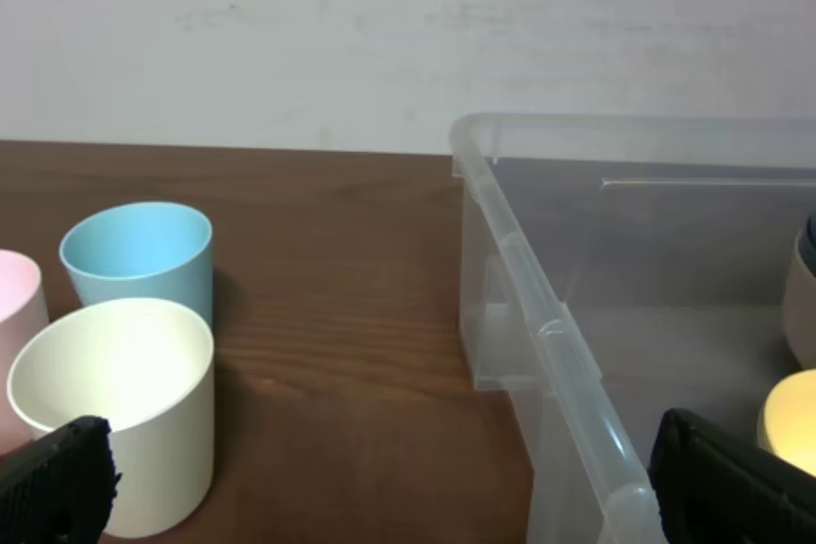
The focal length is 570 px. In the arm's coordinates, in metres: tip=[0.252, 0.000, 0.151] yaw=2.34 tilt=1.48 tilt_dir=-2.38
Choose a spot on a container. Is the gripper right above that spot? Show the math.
Container: pixel (637, 215)
Going straight down, the gripper lands: below the picture
Offset right in the picture ~ 0.172 m
Offset up in the picture ~ 0.248 m
Picture right, in the arm's axes = (cos(yaw), sin(yaw)) = (cos(2.34), sin(2.34)) = (-0.696, 0.718)
Picture up, in the arm's axes = (-sin(yaw), cos(yaw)) = (-0.718, -0.696)
Move = offset right * picture right + offset up * picture up = 0.172 * (-0.696, 0.718) + 0.248 * (-0.718, -0.696) = (-0.298, -0.049) m
Goal = tip + move = (0.252, 0.000) + (-0.298, -0.049) = (-0.046, -0.049) m
Distance to move = sqrt((-0.298)**2 + (-0.049)**2) = 0.302 m
Lined up (within 0.02 m)? 0.302 >= 0.02, so no
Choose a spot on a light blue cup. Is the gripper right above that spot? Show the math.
Light blue cup: pixel (136, 250)
Going straight down, the gripper lands: below the picture
Offset right in the picture ~ -0.134 m
Offset up in the picture ~ 0.222 m
Picture right, in the arm's axes = (cos(yaw), sin(yaw)) = (cos(2.34), sin(2.34)) = (-0.696, 0.718)
Picture up, in the arm's axes = (-sin(yaw), cos(yaw)) = (-0.718, -0.696)
Move = offset right * picture right + offset up * picture up = -0.134 * (-0.696, 0.718) + 0.222 * (-0.718, -0.696) = (-0.066, -0.251) m
Goal = tip + move = (0.252, 0.000) + (-0.066, -0.251) = (0.186, -0.251) m
Distance to move = sqrt((-0.066)**2 + (-0.251)**2) = 0.260 m
Lined up (within 0.02 m)? 0.260 >= 0.02, so no
